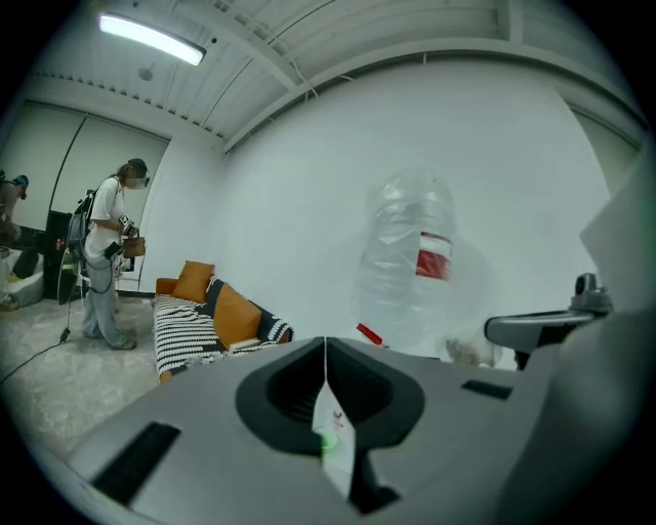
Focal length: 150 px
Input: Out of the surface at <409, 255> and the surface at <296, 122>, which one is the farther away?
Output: My answer is the surface at <296, 122>.
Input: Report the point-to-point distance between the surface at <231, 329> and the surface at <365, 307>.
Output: About 0.910 m apart.
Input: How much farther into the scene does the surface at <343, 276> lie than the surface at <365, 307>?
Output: The surface at <343, 276> sits 0.349 m further back.
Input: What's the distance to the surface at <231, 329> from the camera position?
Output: I'd estimate 0.851 m.
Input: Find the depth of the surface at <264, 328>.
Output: Estimated at 0.872 m.
